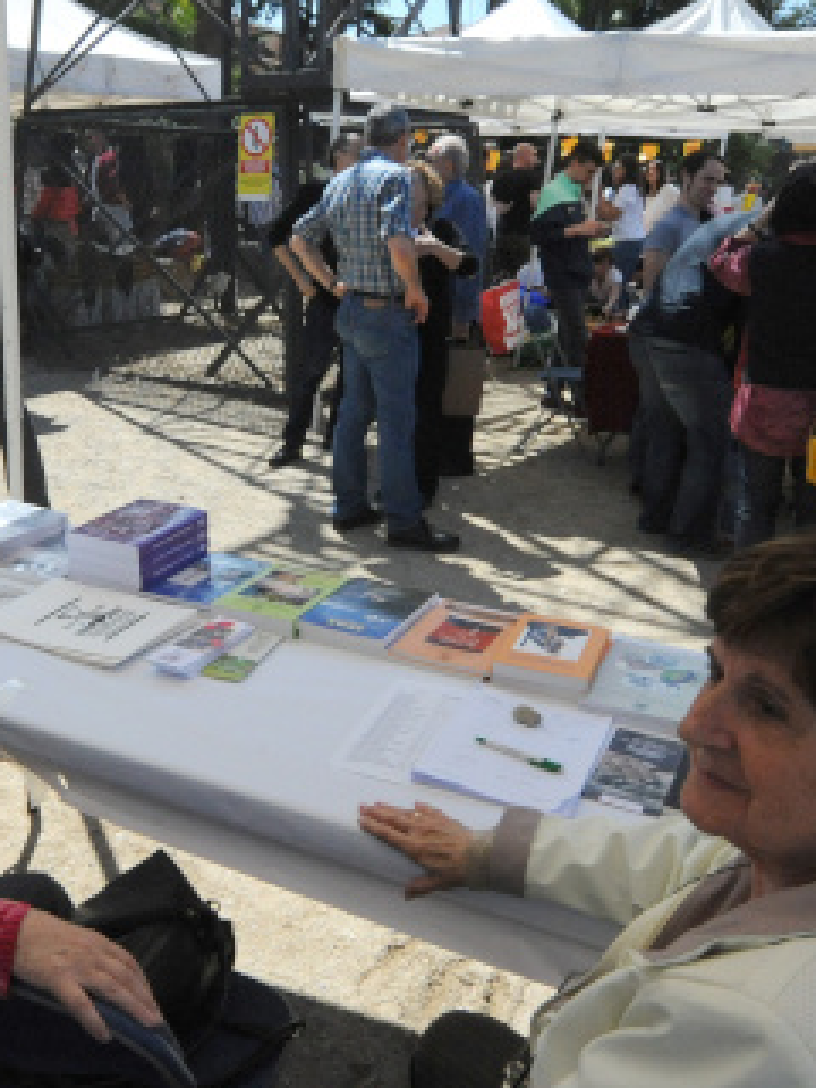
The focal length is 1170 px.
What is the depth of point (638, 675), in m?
2.305
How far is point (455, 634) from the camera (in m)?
2.457
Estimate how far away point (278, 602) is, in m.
2.677
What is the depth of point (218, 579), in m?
2.795
